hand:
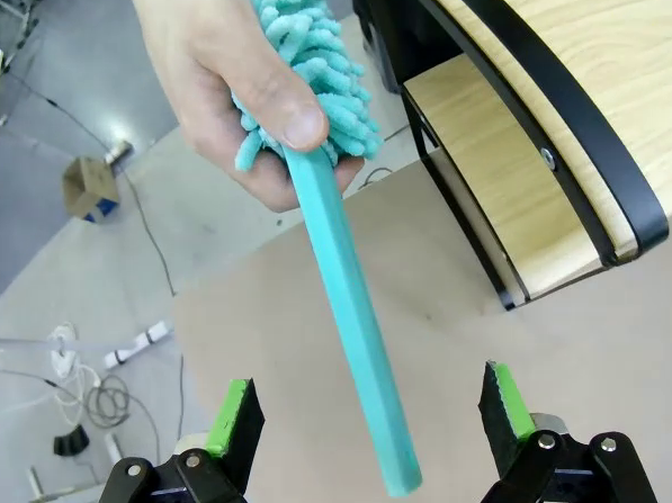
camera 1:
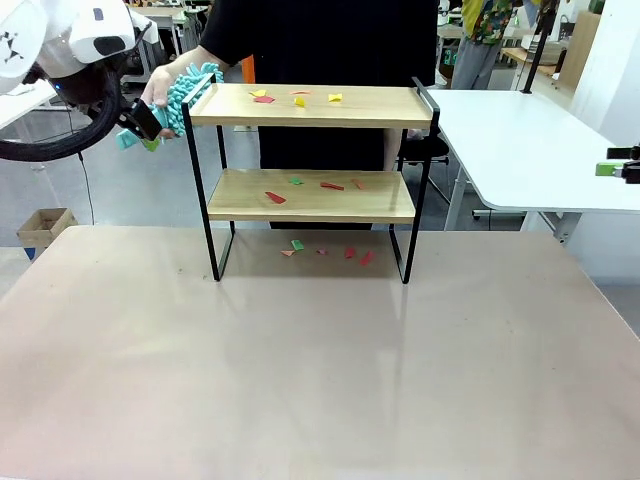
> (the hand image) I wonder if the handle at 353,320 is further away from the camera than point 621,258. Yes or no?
yes
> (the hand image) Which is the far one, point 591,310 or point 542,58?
point 591,310
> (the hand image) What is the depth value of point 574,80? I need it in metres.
0.09 meters
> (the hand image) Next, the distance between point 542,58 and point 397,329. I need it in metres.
0.38 meters
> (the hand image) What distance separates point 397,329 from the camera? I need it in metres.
0.44 meters
